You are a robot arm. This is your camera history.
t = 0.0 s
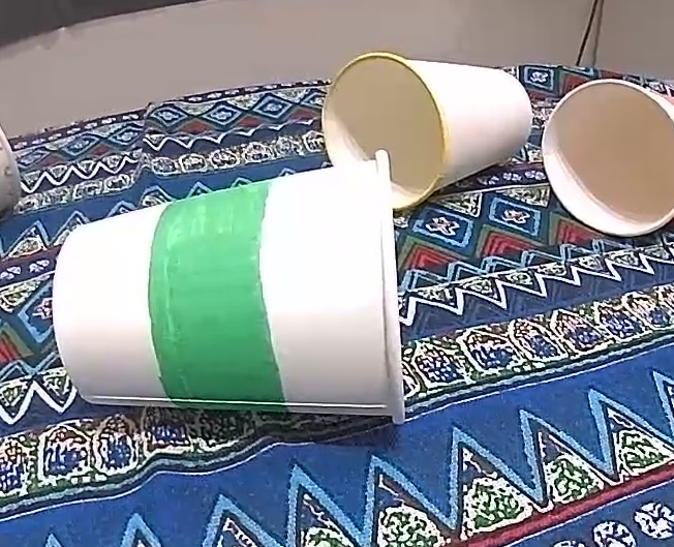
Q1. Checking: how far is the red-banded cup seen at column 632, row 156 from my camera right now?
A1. 26.2 centimetres, roughly.

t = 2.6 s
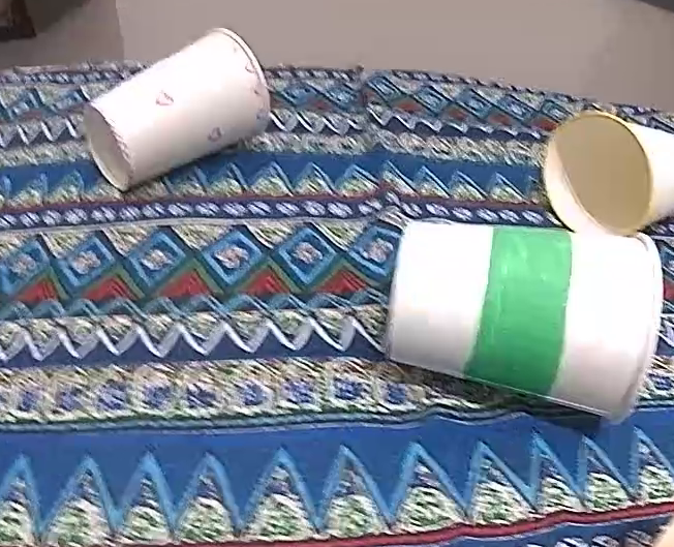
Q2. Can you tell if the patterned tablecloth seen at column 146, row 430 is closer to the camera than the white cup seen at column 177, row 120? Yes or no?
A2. yes

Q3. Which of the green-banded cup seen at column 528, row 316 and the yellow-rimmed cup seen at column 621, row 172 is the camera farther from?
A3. The yellow-rimmed cup is more distant.

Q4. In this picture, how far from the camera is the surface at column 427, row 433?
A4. I'd estimate 22.9 centimetres.

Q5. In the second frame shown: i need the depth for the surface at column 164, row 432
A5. Roughly 22.2 centimetres.

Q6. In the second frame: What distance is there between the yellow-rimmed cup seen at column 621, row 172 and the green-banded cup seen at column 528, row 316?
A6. About 16.2 centimetres.

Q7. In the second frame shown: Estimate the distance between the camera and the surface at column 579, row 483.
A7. Close to 21.2 centimetres.

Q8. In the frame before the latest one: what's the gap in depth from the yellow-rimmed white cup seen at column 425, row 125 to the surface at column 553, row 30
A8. My estimate is 88.1 centimetres.

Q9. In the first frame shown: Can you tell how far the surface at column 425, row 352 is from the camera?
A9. Roughly 21.0 centimetres from the viewpoint.

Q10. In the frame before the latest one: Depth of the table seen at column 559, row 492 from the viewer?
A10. About 15.6 centimetres.

